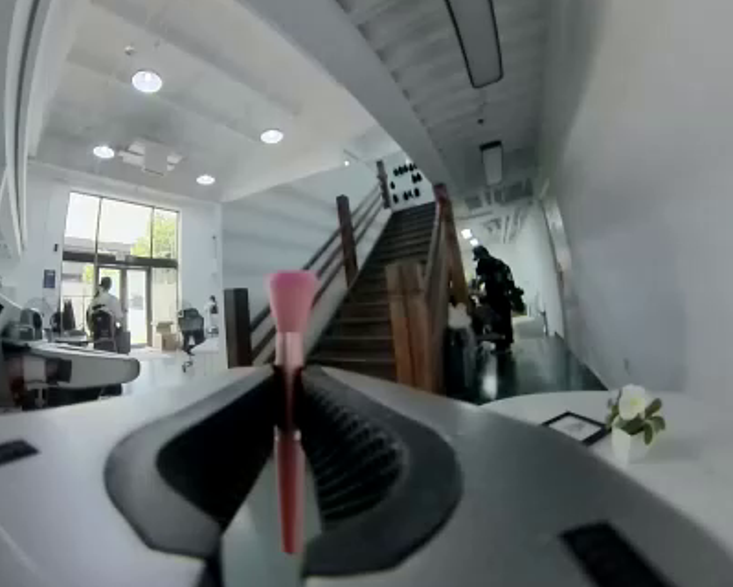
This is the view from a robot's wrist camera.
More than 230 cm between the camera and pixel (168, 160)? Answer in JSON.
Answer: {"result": true}
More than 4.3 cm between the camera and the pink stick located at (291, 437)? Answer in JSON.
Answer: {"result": true}
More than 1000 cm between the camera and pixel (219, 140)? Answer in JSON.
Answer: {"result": false}
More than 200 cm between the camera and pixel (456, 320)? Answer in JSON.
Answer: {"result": true}
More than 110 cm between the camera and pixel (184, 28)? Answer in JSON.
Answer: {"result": true}
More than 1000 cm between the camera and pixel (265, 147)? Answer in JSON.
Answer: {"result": false}
